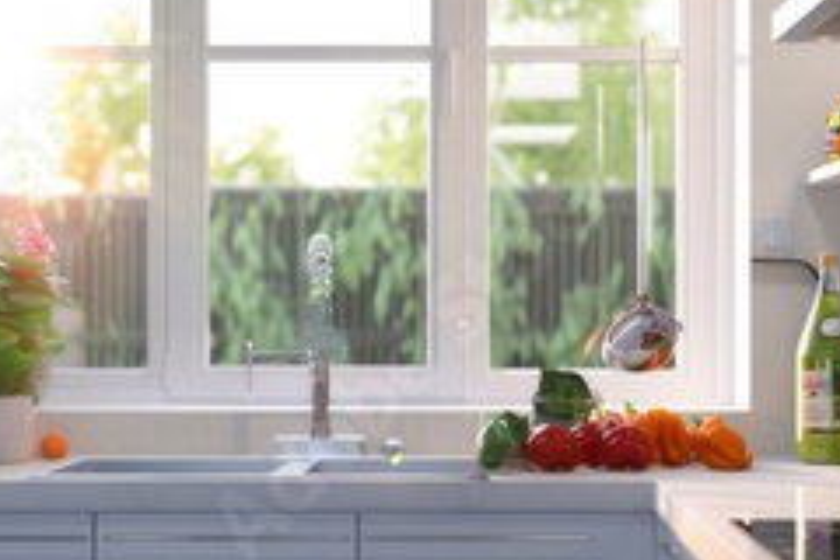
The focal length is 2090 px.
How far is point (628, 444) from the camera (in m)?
3.680
